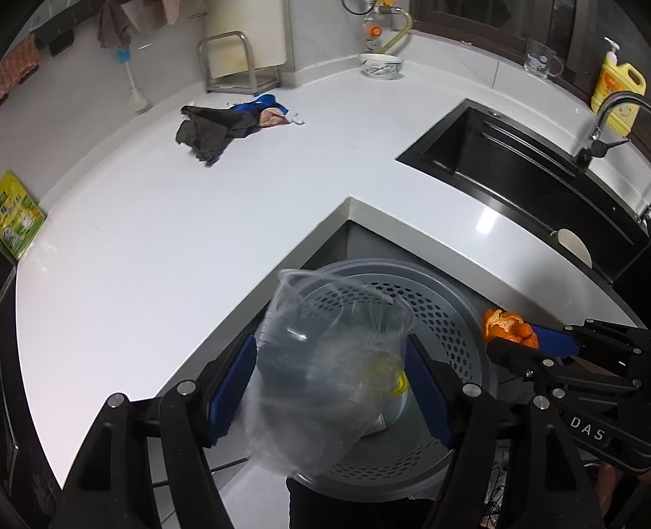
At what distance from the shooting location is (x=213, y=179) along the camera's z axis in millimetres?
298

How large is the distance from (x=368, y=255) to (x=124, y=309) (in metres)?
0.290

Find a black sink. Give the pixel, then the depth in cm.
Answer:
(519, 163), 46.5 cm

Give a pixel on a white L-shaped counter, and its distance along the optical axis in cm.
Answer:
(159, 248), 23.8 cm

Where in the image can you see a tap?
(598, 149)

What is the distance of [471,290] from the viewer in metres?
0.251

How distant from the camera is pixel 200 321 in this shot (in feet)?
0.629

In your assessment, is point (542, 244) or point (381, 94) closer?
point (542, 244)

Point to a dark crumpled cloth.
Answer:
(209, 129)

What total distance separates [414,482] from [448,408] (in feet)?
0.646

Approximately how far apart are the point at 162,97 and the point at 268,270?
24.28 inches

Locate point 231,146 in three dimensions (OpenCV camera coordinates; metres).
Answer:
(-0.142, -0.178, 0.346)

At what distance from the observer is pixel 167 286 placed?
0.211 metres

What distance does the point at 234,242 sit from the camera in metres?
0.237

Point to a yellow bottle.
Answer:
(617, 88)

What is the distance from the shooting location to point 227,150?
33.9cm

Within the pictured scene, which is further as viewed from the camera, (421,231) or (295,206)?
(295,206)

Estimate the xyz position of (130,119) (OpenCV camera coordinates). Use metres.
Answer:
(-0.475, -0.357, 0.425)

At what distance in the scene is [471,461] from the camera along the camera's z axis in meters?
0.041

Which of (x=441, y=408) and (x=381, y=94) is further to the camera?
(x=381, y=94)

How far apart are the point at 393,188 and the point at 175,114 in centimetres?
57.2

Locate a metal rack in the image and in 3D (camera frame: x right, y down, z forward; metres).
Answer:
(234, 66), at (-0.209, -0.455, 0.442)

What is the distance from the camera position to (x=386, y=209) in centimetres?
25.4
